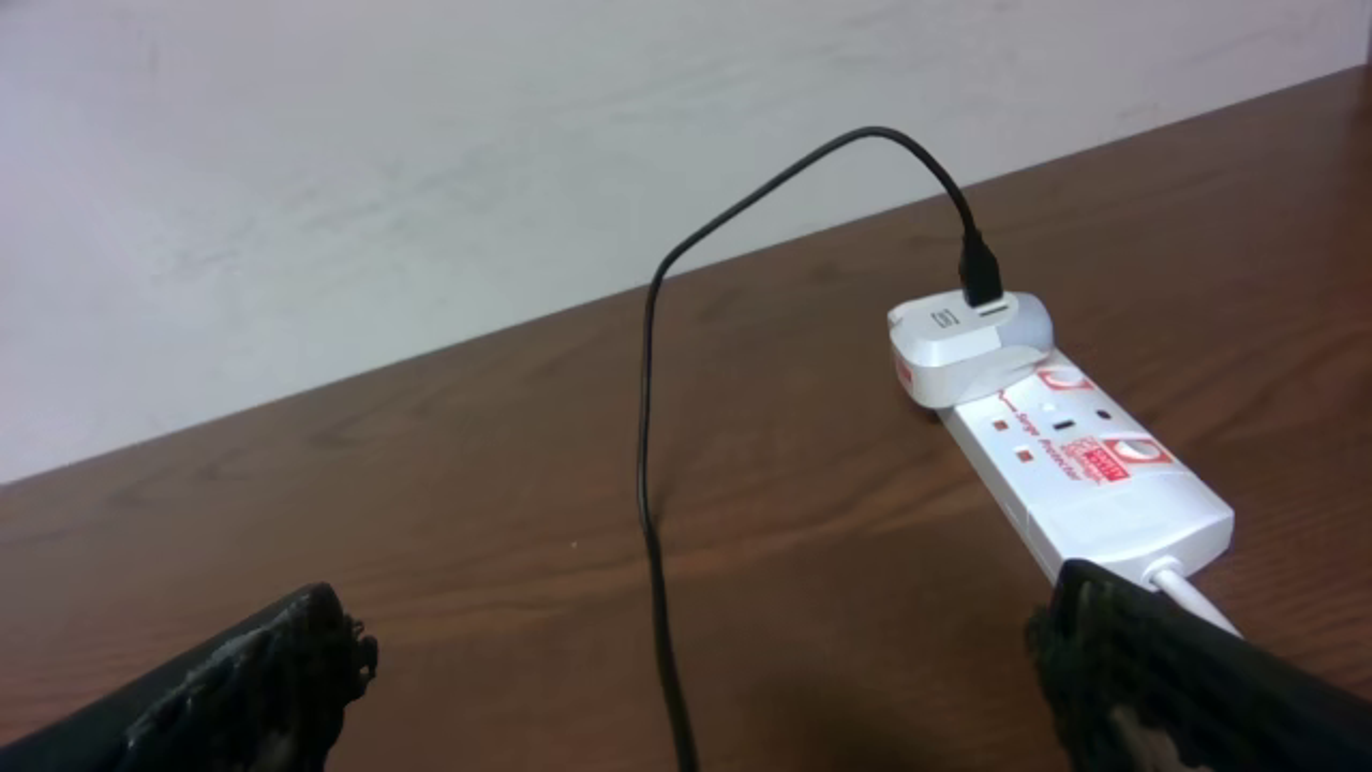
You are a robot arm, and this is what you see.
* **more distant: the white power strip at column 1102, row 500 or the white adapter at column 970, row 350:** the white adapter
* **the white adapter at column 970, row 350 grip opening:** 70 mm
